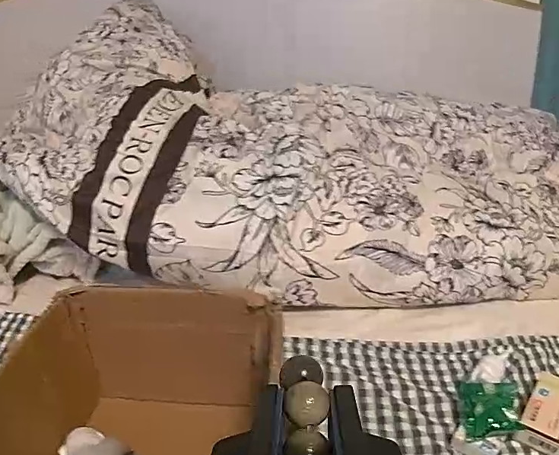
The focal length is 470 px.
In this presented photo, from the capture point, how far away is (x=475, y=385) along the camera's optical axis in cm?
48.1

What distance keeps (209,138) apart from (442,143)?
458 millimetres

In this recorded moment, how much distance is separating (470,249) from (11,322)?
706 mm

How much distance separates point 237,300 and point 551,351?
1.472 feet

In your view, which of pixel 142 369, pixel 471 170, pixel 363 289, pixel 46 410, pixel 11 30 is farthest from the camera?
pixel 11 30

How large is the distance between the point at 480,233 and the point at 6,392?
668 millimetres

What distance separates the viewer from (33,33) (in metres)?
1.319

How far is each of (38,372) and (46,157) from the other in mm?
423

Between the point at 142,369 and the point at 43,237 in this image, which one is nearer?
the point at 142,369

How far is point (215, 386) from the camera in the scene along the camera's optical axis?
0.476m

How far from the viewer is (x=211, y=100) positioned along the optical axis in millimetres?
1053

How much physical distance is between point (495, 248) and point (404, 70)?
779 mm

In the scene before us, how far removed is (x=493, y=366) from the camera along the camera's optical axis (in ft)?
1.639

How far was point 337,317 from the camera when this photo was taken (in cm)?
66.7

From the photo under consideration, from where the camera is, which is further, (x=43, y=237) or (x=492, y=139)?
(x=492, y=139)

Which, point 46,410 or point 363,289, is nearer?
point 46,410

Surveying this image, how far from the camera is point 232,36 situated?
4.243 feet

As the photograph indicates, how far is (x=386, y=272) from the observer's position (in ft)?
2.157

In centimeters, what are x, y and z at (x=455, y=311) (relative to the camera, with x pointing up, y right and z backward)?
(-12.6, 27.1, -68.1)

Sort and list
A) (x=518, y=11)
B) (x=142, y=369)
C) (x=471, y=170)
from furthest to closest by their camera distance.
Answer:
(x=518, y=11) > (x=471, y=170) > (x=142, y=369)

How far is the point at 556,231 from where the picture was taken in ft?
2.343

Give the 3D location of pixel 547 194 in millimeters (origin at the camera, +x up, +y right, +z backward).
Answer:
(72, 483, -754)

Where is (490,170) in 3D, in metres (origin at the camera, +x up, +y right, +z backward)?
(0.116, 0.400, -0.828)
